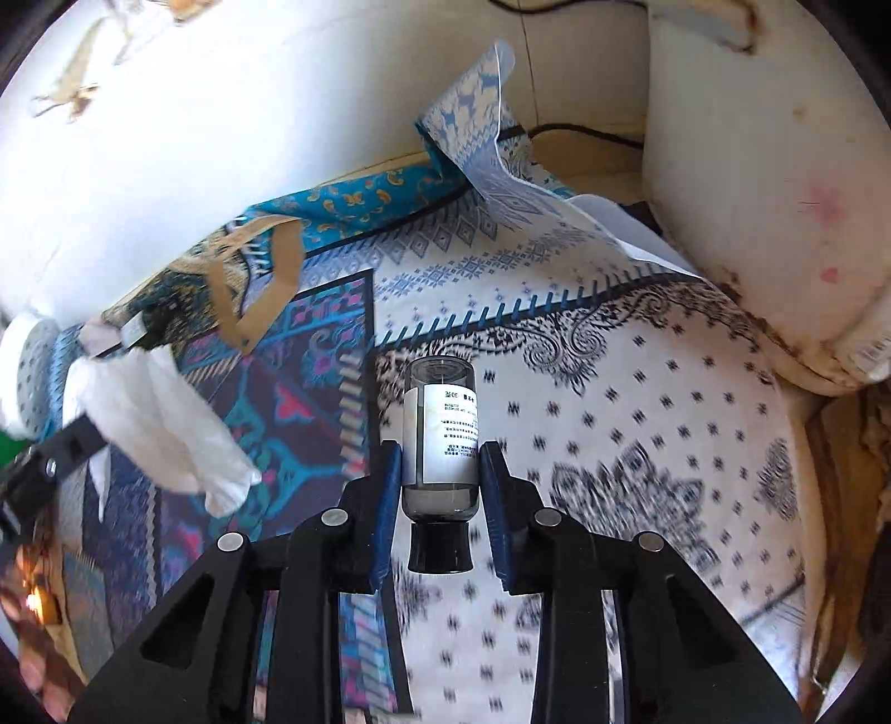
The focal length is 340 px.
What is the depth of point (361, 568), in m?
0.066
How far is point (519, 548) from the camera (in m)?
0.070
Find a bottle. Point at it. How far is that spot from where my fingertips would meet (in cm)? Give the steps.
Where the fingertips would meet: at (438, 462), depth ≈ 12.9 cm
Bottle: at (440, 436), depth ≈ 10.9 cm
Forward = object depth − fingertip depth = 10.9 − 12.9 = -2.0 cm
Right of the fingertips ≈ 0.0 cm
Down from the fingertips ≈ -1.5 cm
Distance = √(forward² + right² + down²) = √((-2.0)² + 0.0² + (-1.5)²) = 2.5 cm
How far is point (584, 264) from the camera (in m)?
0.218
